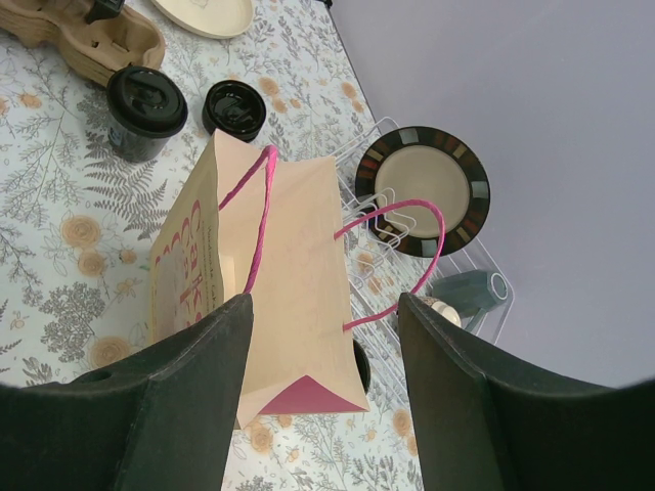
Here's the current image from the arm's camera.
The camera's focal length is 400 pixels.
Question: From where this photo was taken, how far away is the surface at [523, 110]?
Answer: about 67.1 centimeters

Question: i need the depth for the surface at [517, 27]
Answer: about 65.4 centimeters

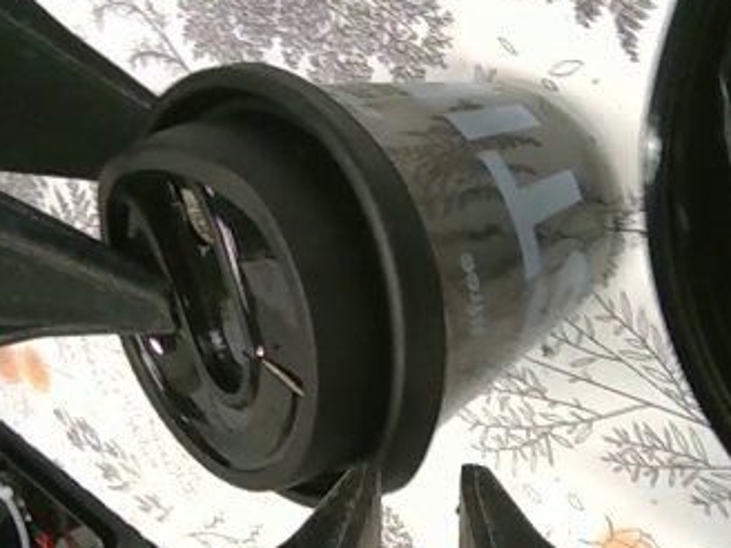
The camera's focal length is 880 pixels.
Question: From where this photo was taken, how far away is the surface at [232, 1]?
Answer: about 29.9 centimeters

Question: i need the depth for the surface at [210, 190]
Answer: about 15.3 centimeters

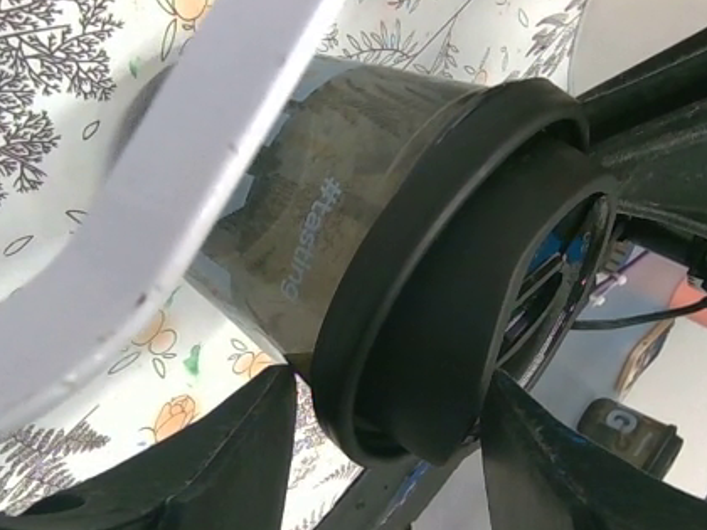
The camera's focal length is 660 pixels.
Question: From where this photo was taken, how far away is the surface at [91, 78]?
Answer: about 16.0 centimeters

Question: i need the depth for the surface at [54, 79]
Answer: about 15.4 centimeters

